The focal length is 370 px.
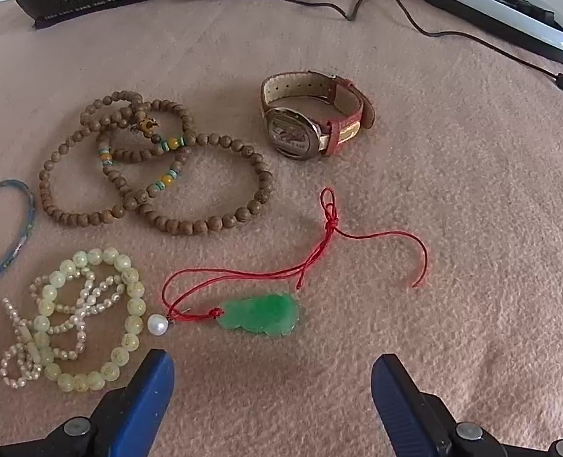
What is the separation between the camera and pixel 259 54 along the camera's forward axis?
244 mm

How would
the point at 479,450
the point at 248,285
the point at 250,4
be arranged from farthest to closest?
the point at 250,4, the point at 248,285, the point at 479,450

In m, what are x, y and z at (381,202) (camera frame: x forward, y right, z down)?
(0.171, 0.048, -0.013)

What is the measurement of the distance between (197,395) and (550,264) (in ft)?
0.589

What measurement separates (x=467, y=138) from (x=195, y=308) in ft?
0.592

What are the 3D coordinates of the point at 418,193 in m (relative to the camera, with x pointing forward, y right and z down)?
(0.174, 0.069, -0.018)

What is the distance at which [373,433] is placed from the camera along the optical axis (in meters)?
0.117

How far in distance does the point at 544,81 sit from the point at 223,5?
11.92 inches

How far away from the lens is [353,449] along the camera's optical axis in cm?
11.4

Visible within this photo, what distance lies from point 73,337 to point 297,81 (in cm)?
18.0

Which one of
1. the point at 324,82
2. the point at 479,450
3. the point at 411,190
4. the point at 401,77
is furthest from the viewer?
the point at 401,77

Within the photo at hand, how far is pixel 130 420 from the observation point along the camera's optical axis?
0.074m

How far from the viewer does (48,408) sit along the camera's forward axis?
0.118 meters

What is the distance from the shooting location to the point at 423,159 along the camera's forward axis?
0.612 feet

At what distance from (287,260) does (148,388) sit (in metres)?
0.082

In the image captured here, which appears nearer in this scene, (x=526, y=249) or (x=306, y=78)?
(x=526, y=249)

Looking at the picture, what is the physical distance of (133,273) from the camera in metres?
0.147

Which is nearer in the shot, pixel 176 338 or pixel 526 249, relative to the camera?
pixel 176 338

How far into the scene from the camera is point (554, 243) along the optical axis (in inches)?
6.25

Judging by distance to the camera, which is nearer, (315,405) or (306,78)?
(315,405)

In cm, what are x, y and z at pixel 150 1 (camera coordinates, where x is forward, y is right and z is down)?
(31.7, -13.4, -24.4)

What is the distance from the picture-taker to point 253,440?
0.116m

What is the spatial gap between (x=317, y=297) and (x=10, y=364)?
144 mm
